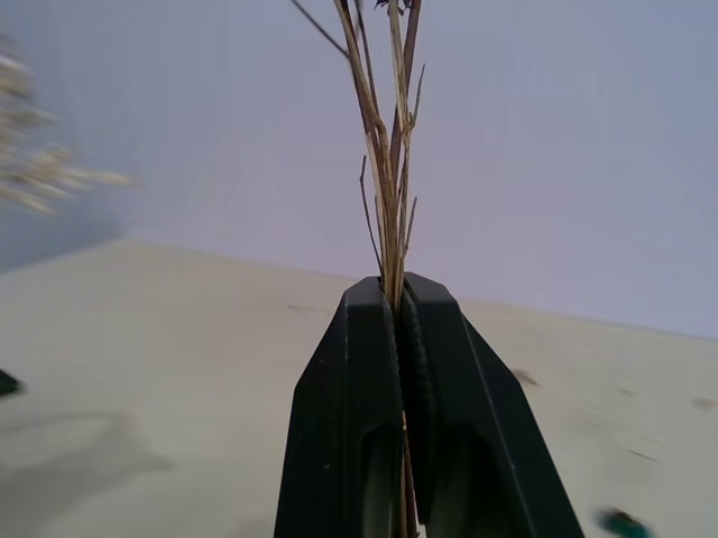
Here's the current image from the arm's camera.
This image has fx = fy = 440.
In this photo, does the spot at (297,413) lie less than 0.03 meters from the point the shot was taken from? nope
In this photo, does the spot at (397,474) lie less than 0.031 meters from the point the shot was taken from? nope
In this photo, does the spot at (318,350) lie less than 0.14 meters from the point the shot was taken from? yep
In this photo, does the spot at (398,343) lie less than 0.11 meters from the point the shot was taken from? yep
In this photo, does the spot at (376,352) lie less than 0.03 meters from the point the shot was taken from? nope
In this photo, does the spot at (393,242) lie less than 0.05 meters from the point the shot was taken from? nope
